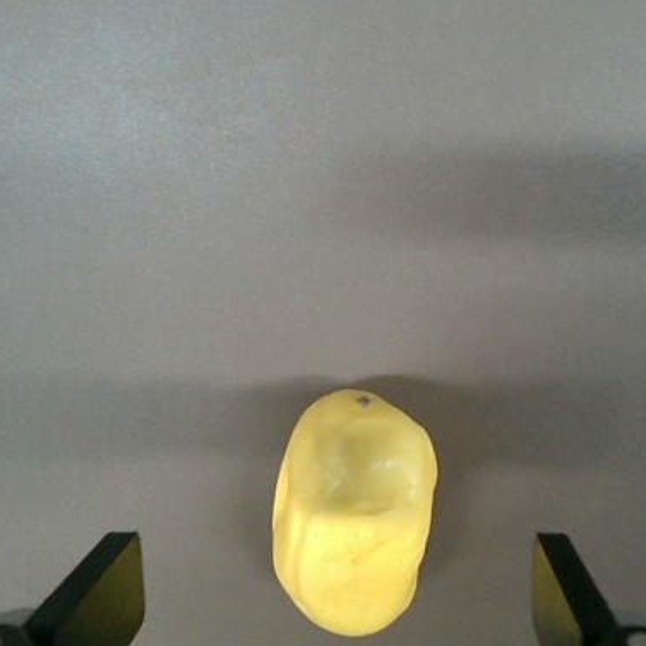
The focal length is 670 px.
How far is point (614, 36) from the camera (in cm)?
21.9
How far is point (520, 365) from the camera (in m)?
0.249
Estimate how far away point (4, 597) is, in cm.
28.3
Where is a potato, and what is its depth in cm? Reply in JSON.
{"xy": [353, 511], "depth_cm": 21.5}
